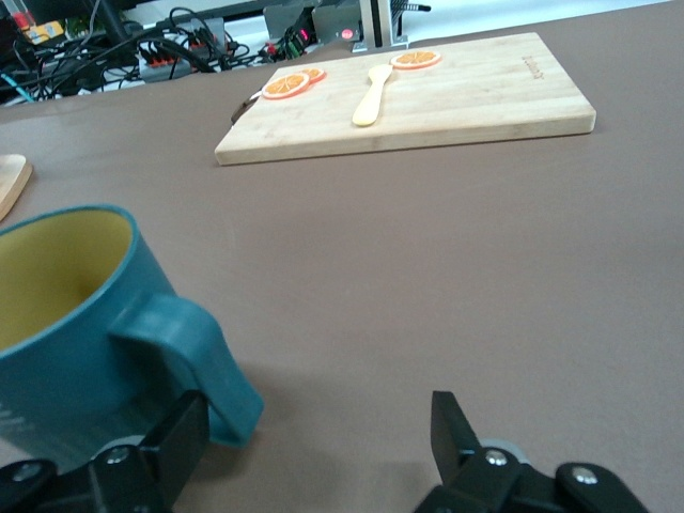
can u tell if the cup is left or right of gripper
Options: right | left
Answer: left
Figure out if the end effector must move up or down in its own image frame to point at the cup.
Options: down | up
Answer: up
